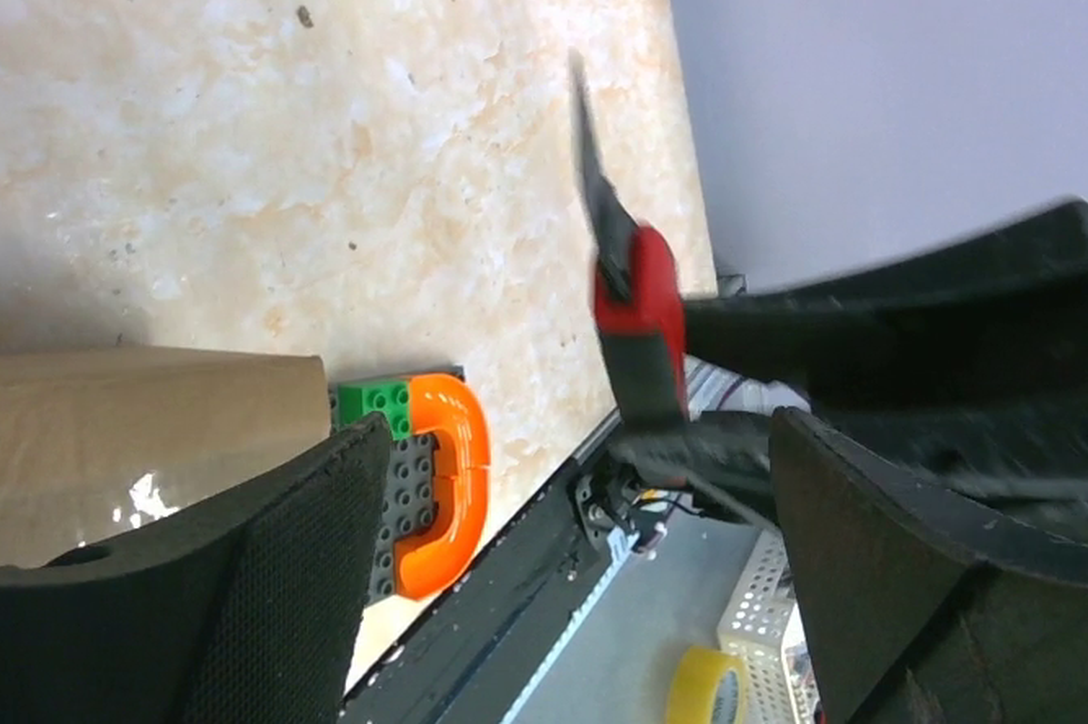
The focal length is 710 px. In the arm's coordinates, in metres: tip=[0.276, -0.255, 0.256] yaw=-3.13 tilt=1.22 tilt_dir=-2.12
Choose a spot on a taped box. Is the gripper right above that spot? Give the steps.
Taped box: at (51, 447)
Going straight down, the gripper lands at: (265, 405)
Error right in the image ~ -0.056 m
Error up in the image ~ -0.008 m
Image right, in the arm's axes = (cos(yaw), sin(yaw)) = (cos(-3.13), sin(-3.13)) = (-1.000, -0.012)
Image up, in the arm's axes = (-sin(yaw), cos(yaw)) = (0.012, -1.000)
Move = error right * image right + error up * image up = -0.056 * (-1.000, -0.012) + (-0.008) * (0.012, -1.000) = (0.056, 0.009) m
Target = tip + move = (0.276, -0.255) + (0.056, 0.009) = (0.332, -0.246) m
Length of the move = sqrt(0.056**2 + 0.009**2) = 0.057 m
Lined up (within 0.02 m)? 0.057 >= 0.02, so no
